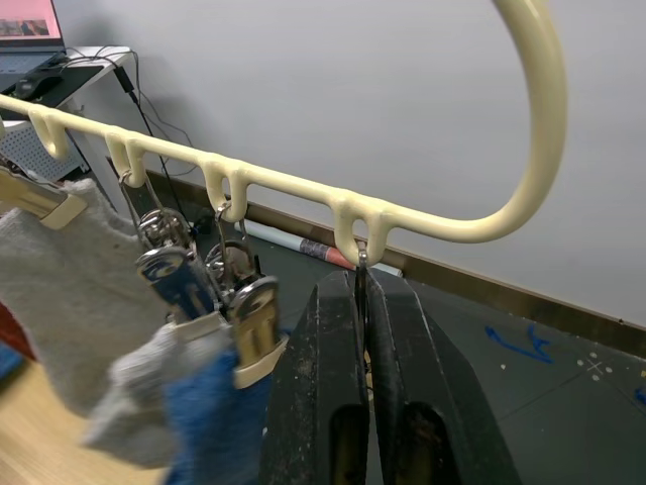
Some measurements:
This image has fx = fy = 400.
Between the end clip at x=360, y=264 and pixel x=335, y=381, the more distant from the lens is the end clip at x=360, y=264.
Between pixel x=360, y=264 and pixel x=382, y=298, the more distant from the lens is pixel x=360, y=264.
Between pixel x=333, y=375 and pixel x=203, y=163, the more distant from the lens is pixel x=203, y=163.
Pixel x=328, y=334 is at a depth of 7 cm.
